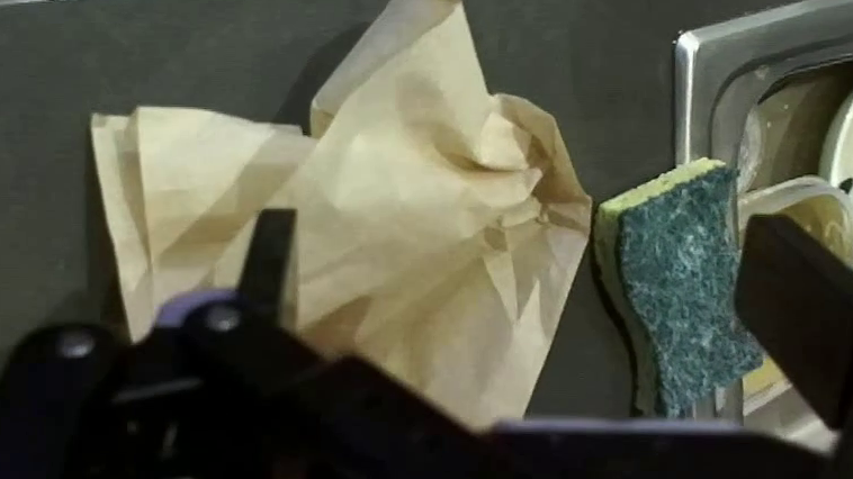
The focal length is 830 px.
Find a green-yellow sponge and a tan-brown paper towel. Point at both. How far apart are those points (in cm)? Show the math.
Green-yellow sponge: pixel (667, 253), depth ≈ 37.0 cm
Tan-brown paper towel: pixel (428, 182), depth ≈ 25.2 cm
Gap across the image ≈ 12.1 cm
Depth gap = 37.0 - 25.2 = 11.8 cm
Straight-line distance = sqrt(gap across the image^2 + depth gap^2) = sqrt(12.1^2 + 11.8^2) = 16.9 cm
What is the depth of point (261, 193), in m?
0.25
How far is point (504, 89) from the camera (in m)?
0.34
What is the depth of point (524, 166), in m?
0.27
